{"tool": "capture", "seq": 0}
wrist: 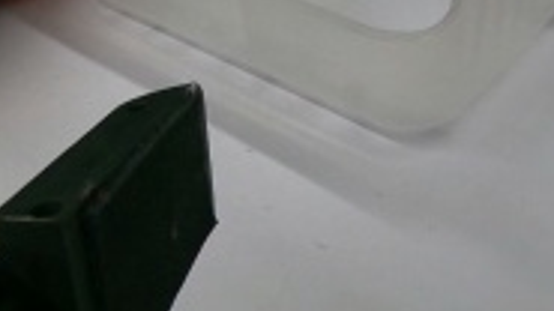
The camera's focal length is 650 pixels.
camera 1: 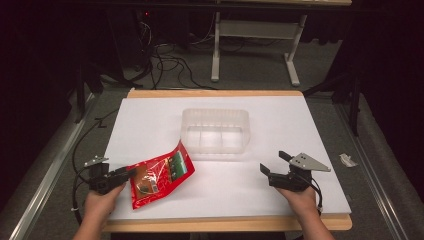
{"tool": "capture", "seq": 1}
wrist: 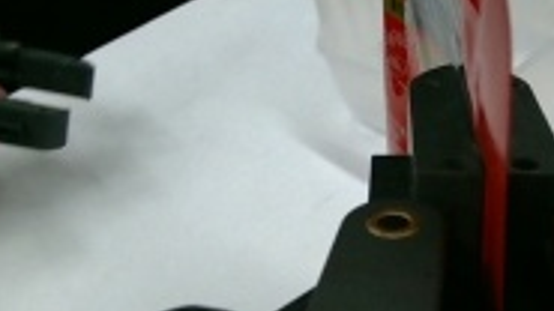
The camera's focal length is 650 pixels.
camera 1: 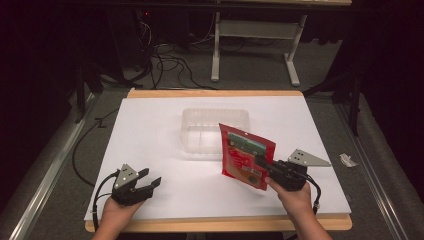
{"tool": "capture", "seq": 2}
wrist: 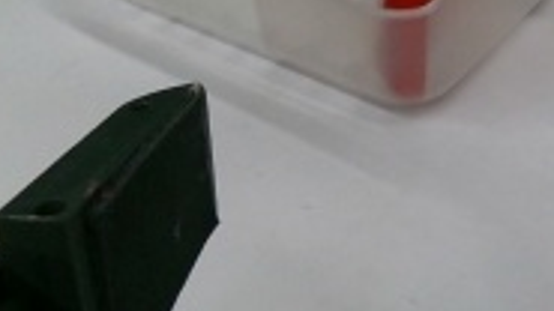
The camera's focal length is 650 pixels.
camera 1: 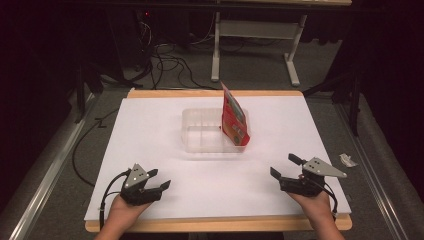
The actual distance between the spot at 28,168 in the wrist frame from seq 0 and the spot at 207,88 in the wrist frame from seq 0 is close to 7.3 centimetres.
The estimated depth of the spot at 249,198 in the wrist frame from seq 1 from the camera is 35.3 centimetres.
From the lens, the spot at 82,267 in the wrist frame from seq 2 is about 7.2 centimetres away.
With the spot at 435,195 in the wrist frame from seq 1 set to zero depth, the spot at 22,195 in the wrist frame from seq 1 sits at 35.3 centimetres.
